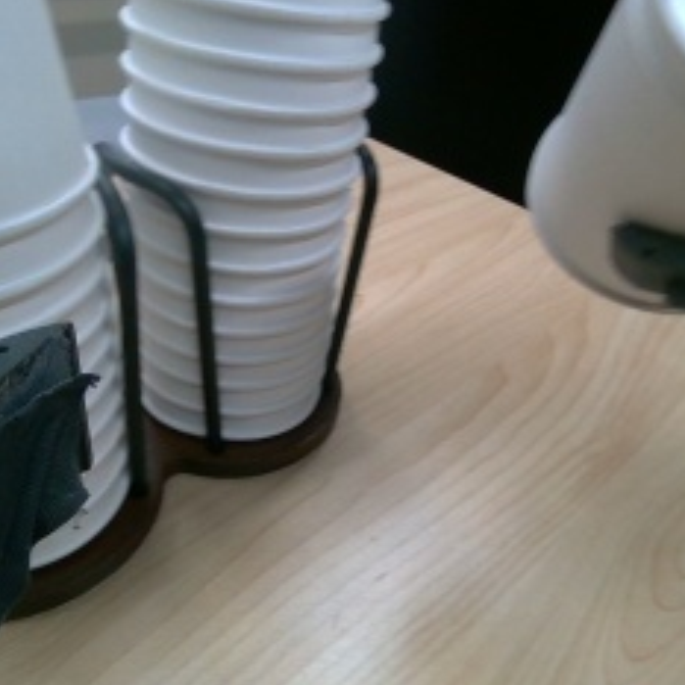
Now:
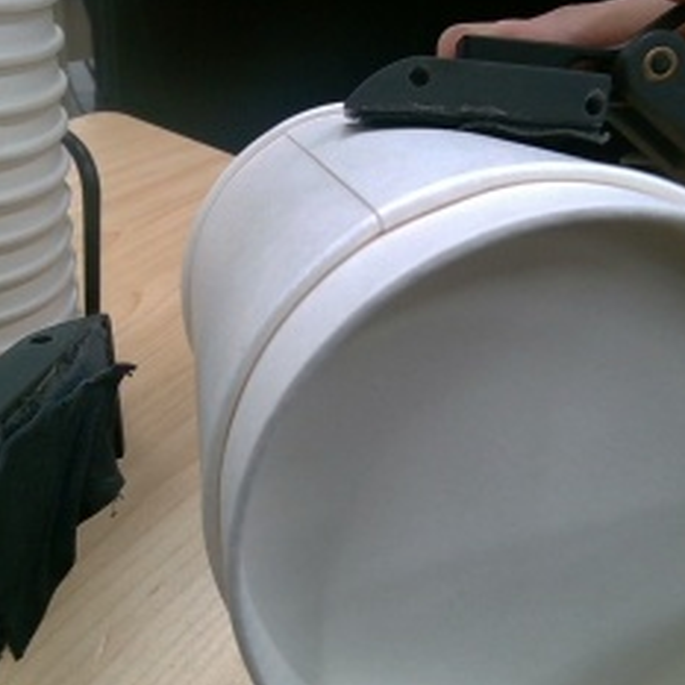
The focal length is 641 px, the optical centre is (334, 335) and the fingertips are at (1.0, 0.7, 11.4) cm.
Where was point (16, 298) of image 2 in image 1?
[295, 284]
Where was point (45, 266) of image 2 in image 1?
[323, 258]
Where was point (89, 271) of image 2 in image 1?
[352, 268]
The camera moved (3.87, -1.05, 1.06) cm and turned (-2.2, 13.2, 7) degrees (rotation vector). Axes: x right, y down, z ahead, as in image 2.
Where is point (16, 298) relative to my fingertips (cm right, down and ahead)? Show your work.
In image 1: (295, 284)
Lens distortion: small
Without the rotation = (295, 284) rotated by (2.2, -13.2, -7) degrees = (134, 271)
Shift in x = 134 - 16 = 118 px
Pixels from centre = 134 - 334 = -200 px
Depth = (focal length * move right - pixels from centre * move ahead) / shift = (641 * 3.87 - (-200) * 1.06) / 118 = (2480.67 - (-212)) / 118 = 2692.67 / 118 = 22.8 cm
Right of the camera = (x - centre x) * depth / focal length = (16 - 334) * 22.8 / 641 = -11.3 cm
Down from the camera = (y - centre y) * depth / focal length = (298 - 335) * 22.8 / 641 = -1.3 cm
From the fingertips = (right, down, depth) - fingertips = (-11.3, -1.3, 22.8) - (1.0, 0.7, 11.4) = (-12.3, -2.0, 11.4) cm
Between the fingers? no
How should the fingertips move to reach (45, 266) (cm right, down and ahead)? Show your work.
In image 1: (323, 258)
Lens distortion: small
Without the rotation = (323, 258) rotated by (2.2, -13.2, -7) degrees = (160, 241)
Shift in x = 160 - 45 = 115 px
Pixels from centre = 160 - 334 = -174 px
Depth = (focal length * move right - pixels from centre * move ahead) / shift = (641 * 3.87 - (-174) * 1.06) / 115 = (2480.67 - (-184.44)) / 115 = 2665.11 / 115 = 23.2 cm
Right of the camera = (x - centre x) * depth / focal length = (45 - 334) * 23.2 / 641 = -10.5 cm
Down from the camera = (y - centre y) * depth / focal length = (266 - 335) * 23.2 / 641 = -2.5 cm
From the fingertips = (right, down, depth) - fingertips = (-10.5, -2.5, 23.2) - (1.0, 0.7, 11.4) = (-11.5, -3.2, 11.8) cm
Between the fingers? no
